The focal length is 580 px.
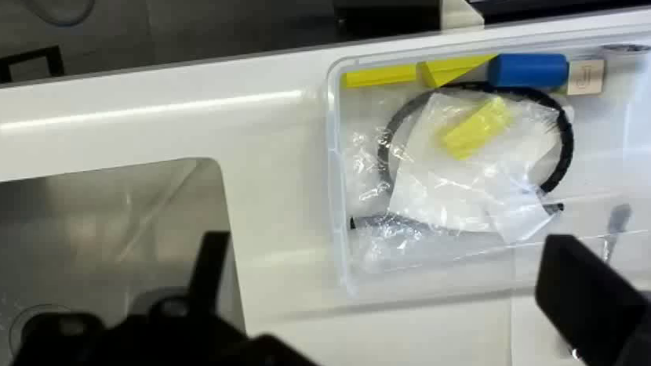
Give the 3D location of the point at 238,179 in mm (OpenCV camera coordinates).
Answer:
(-85, -4, 554)

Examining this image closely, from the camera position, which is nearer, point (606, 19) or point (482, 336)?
point (606, 19)

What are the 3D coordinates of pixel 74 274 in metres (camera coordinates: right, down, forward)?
(-0.259, 0.095, 0.571)

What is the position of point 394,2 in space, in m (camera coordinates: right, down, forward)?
(0.084, -0.225, 0.735)

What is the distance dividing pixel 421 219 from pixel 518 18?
0.23 m

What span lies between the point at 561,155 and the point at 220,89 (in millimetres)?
333

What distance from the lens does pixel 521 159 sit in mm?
572

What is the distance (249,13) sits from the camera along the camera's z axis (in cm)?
136.8

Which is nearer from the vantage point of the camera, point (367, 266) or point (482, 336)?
point (367, 266)

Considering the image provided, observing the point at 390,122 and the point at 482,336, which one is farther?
the point at 482,336

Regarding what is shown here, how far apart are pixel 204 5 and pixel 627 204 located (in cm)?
104.8

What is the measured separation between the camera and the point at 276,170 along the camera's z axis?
0.56 m

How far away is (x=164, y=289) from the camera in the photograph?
58.2 centimetres

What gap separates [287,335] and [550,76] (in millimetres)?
361

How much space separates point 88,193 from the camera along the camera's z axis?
0.55 metres

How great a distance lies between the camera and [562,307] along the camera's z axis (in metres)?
0.15

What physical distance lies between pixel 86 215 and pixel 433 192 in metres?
0.34

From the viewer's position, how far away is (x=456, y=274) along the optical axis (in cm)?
59.1

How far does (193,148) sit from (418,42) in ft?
0.74

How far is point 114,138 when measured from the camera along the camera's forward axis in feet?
1.74

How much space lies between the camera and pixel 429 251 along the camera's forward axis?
0.57m
